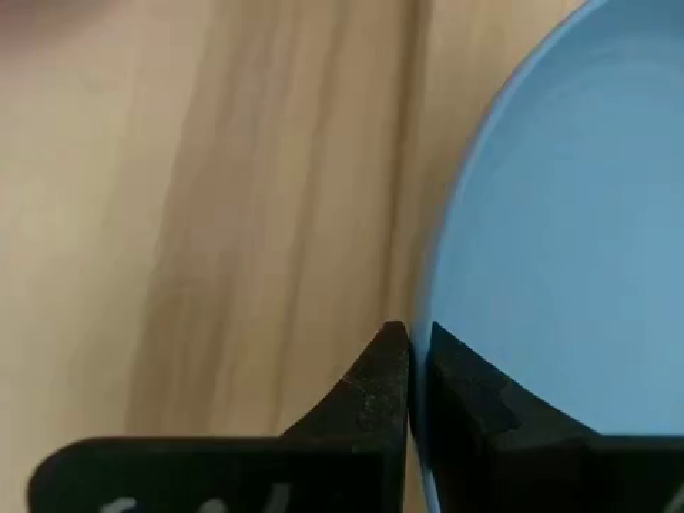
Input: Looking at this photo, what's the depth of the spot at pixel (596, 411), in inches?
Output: 5.4 in
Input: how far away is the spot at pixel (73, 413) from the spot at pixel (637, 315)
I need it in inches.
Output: 7.4 in
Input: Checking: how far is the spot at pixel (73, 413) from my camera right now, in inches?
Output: 6.2 in
